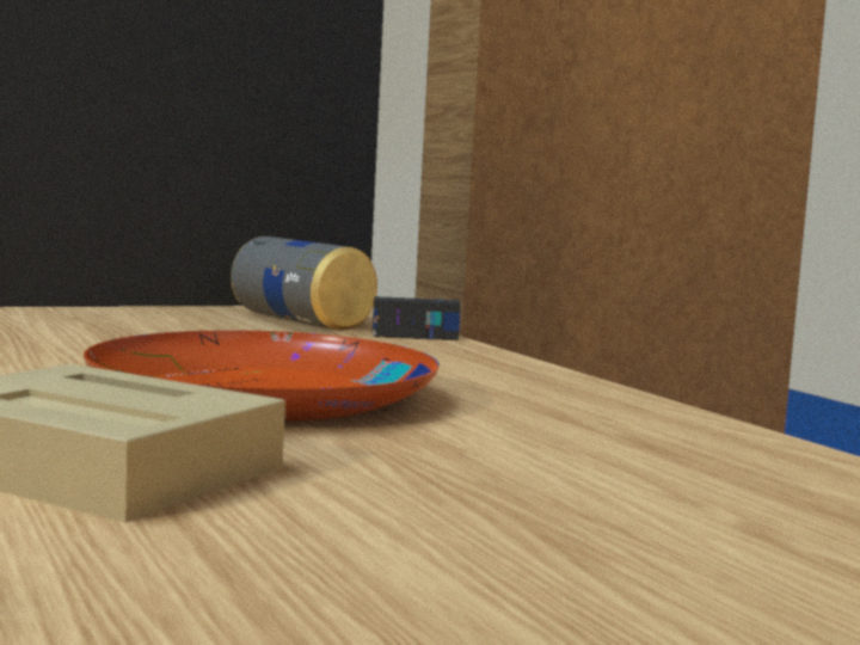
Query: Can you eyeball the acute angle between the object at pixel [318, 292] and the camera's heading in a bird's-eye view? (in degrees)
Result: About 42 degrees
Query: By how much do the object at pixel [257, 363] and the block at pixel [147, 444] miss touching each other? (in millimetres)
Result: About 23 mm
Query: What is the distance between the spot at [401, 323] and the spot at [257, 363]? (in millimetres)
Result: About 194 mm
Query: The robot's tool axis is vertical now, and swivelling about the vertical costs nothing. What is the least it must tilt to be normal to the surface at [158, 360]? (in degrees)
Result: About 31 degrees
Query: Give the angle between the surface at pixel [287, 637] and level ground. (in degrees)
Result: About 0 degrees
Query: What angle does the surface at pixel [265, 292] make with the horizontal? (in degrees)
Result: About 75 degrees
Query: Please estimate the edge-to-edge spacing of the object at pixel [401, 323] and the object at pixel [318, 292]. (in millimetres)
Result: About 19 mm
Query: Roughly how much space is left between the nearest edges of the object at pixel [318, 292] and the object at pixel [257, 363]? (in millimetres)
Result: About 157 mm
